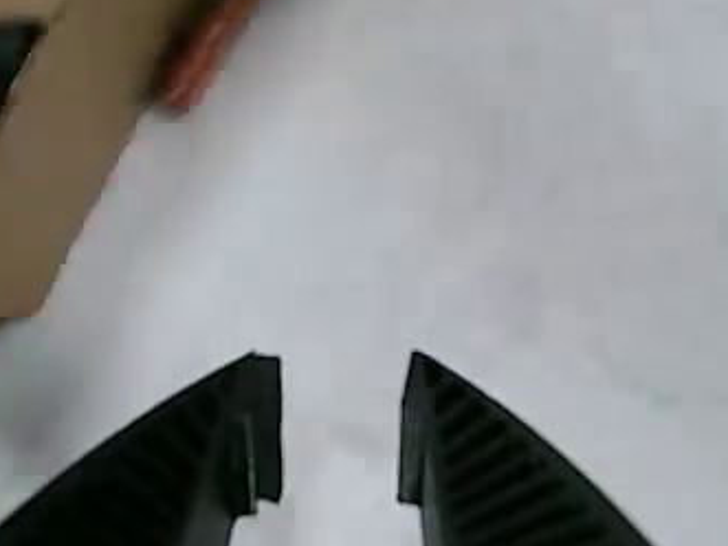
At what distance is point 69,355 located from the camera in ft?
0.73

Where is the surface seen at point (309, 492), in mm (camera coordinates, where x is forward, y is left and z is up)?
(213, 12, -47)

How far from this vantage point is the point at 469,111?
19.6cm

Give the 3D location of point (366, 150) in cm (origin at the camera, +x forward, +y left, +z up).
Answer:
(20.1, 0.0, 2.5)

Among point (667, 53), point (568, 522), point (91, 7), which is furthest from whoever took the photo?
point (667, 53)

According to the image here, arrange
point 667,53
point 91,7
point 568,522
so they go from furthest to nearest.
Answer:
point 667,53, point 91,7, point 568,522

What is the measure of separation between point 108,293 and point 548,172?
0.10m

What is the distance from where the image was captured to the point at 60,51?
0.17 metres

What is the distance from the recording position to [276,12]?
0.20m

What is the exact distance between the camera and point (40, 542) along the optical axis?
97 millimetres

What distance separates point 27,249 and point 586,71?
116 millimetres

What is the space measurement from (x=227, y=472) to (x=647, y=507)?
0.358ft

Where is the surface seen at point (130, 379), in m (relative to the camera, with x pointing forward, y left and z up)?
(0.220, 0.052, -0.024)

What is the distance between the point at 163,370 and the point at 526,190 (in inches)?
3.45

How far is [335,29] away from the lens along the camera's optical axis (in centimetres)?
20.0

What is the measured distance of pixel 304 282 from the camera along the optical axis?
208 mm

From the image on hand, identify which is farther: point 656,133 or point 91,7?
point 656,133

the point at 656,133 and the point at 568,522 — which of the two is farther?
the point at 656,133

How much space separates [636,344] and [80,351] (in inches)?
4.71

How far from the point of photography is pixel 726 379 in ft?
0.63

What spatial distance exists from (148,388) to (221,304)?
26mm

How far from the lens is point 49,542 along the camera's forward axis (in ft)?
0.32
